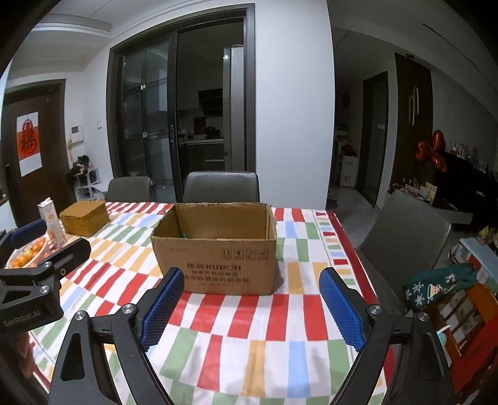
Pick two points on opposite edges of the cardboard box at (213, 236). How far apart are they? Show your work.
Real span ≈ 20.3 cm
Edges: (213, 203), (213, 293)
Span in the image = 293 − 203 = 90 px
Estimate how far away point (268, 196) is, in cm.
158.3
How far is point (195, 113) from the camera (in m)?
3.38
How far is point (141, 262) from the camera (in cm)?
46.6
